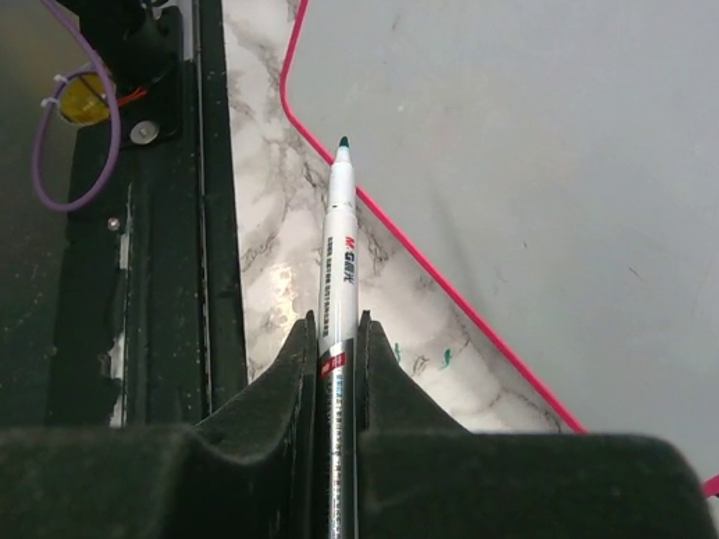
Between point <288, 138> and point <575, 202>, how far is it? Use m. About 0.311 m.
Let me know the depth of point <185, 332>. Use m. About 0.425 m.
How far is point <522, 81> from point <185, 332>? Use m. About 0.304 m.
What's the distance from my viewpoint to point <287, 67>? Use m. About 0.378 m.
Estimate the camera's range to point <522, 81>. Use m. About 0.253 m.
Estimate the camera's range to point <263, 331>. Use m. About 0.411 m.
